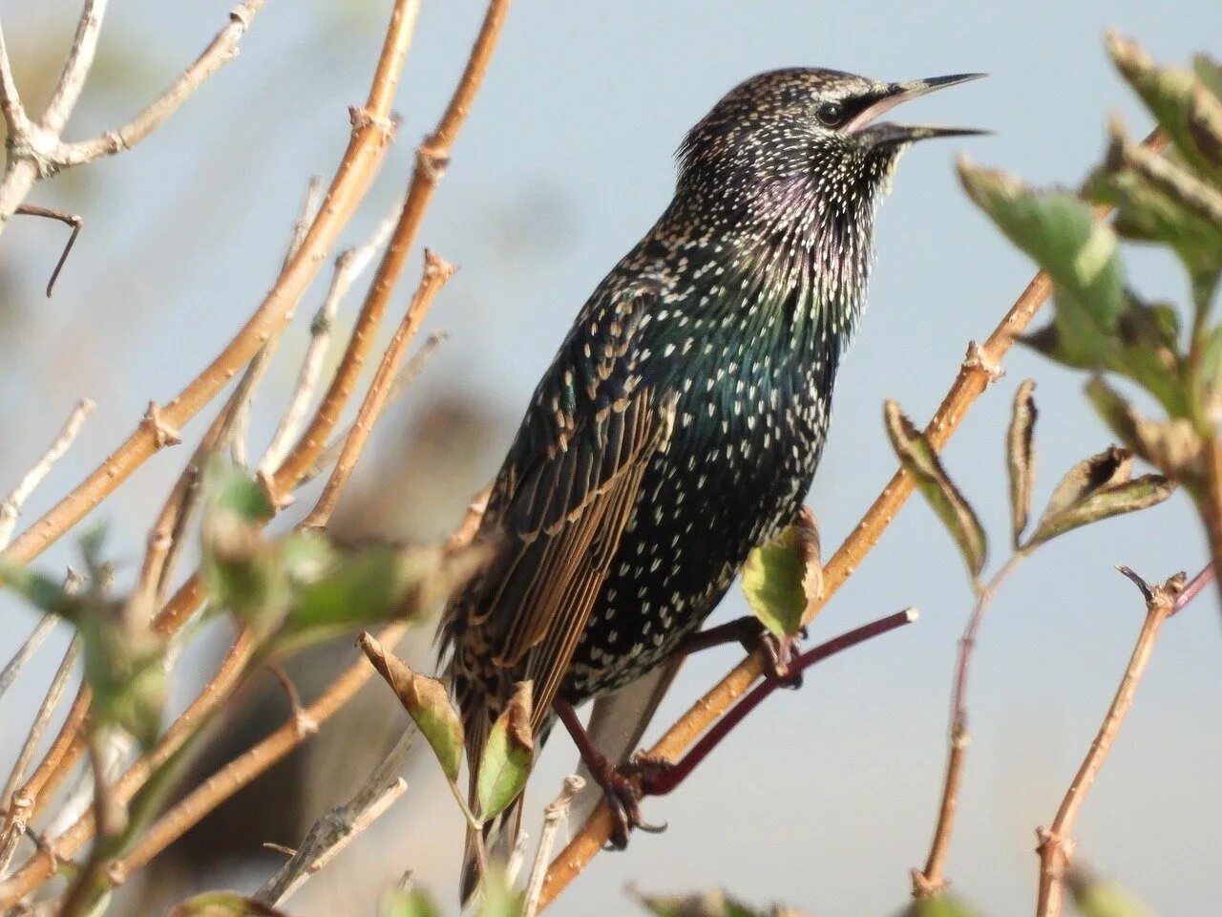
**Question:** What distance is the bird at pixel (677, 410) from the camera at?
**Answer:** 0.48 m.

